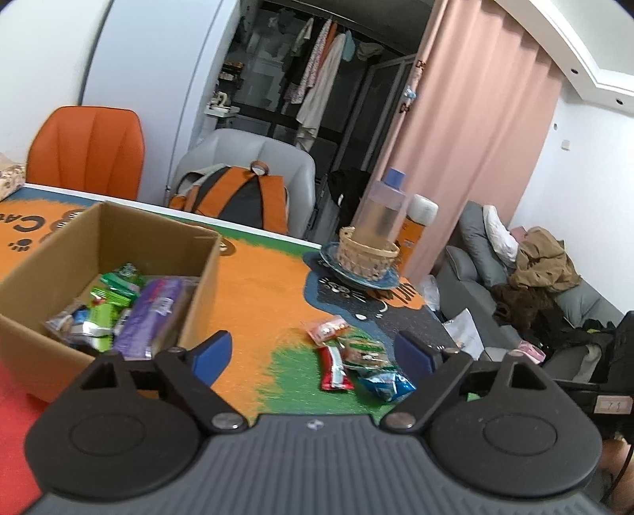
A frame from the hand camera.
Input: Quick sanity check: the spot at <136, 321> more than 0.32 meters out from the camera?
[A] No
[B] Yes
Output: [A] No
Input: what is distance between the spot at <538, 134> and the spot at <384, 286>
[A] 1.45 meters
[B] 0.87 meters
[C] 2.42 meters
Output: [C] 2.42 meters
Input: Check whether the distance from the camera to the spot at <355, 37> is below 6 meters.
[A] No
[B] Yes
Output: [B] Yes
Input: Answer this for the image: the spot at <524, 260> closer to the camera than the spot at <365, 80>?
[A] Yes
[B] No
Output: [A] Yes
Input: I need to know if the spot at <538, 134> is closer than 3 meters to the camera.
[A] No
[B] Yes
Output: [B] Yes
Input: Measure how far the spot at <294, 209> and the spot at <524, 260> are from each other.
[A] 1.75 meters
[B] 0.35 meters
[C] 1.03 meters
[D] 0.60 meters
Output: [A] 1.75 meters
